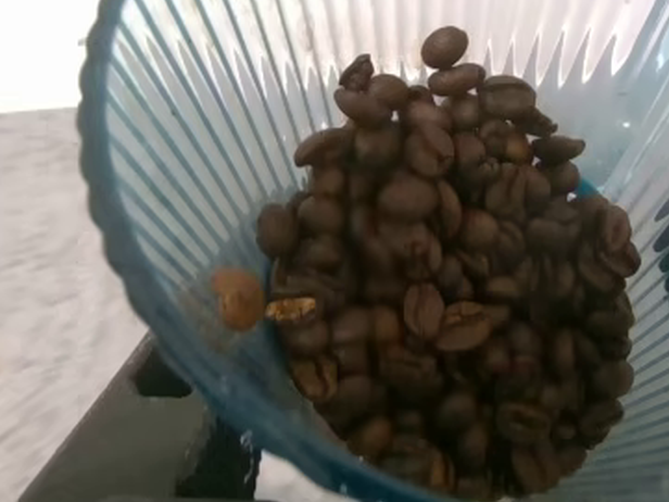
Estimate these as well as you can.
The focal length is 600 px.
What distance is the spot at pixel (71, 352) from the camera at? Tell me briefly.
Close to 27.5 cm.
hey which is further back, the spot at pixel (6, 460) or the spot at pixel (0, 36)
Tell me briefly.
I'd go with the spot at pixel (0, 36).
Determine whether the spot at pixel (49, 43) is positioned at a distance of less than 60 cm from the camera. (Y/N)
Y
